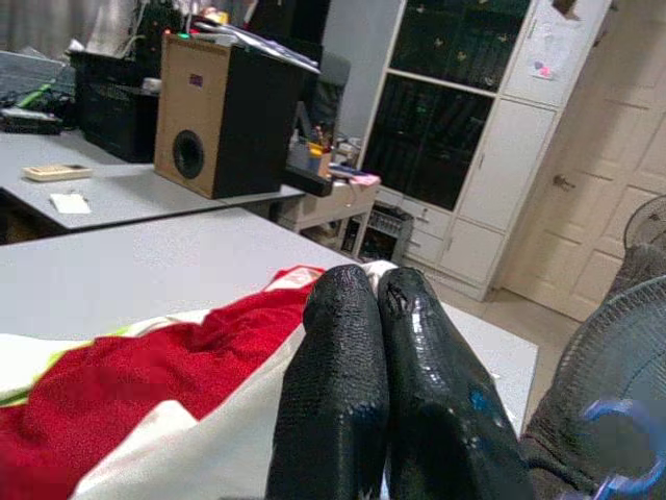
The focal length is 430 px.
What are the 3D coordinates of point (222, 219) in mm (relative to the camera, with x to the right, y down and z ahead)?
(-245, -75, 901)

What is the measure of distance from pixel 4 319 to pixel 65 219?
290mm

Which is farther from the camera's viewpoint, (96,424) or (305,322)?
(96,424)

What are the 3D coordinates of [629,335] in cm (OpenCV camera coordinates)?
(47.0, 13.0, 67.4)

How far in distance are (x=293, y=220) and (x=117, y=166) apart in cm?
50.1

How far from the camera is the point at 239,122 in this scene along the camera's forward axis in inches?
37.30

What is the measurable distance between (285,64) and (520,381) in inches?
32.83

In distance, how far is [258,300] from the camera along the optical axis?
0.405 m

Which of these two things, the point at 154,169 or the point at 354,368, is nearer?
the point at 354,368

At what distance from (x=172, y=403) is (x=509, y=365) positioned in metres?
0.530

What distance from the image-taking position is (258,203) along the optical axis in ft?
3.565

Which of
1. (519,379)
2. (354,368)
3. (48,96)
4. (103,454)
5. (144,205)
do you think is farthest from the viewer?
(48,96)

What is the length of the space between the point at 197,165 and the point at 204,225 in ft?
0.677

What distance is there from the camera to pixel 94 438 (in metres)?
0.285

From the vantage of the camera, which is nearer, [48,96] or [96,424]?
[96,424]

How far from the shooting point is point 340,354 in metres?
0.063

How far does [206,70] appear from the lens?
2.973 ft

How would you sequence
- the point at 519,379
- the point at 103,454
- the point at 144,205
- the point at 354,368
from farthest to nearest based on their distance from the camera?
the point at 144,205 > the point at 519,379 > the point at 103,454 > the point at 354,368

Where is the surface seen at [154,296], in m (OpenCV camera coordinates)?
(-0.253, 0.058, 0.583)

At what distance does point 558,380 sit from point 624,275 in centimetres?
23.5

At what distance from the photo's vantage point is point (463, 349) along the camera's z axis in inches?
2.68

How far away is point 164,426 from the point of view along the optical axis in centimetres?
26.4

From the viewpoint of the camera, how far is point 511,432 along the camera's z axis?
0.200 ft
